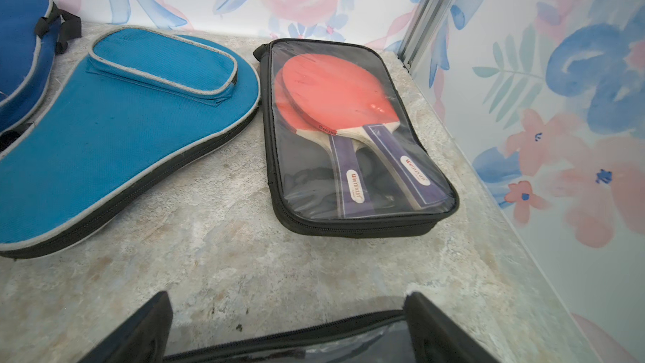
[INFO] the twelve-to-six black pouch along-axis distance ahead of gripper (centimeters): 13
[INFO] the blue case near (158, 98) along-axis distance ahead of gripper (centimeters): 19
[INFO] the twelve-to-six black pouch left or right of hand: right
[INFO] tool-frame up/down offset to the blue case near (158, 98) (centimeters; positive means down): -4
[INFO] the blue case near (158, 98) left-right offset relative to the gripper (centimeters; count right as positive): -14
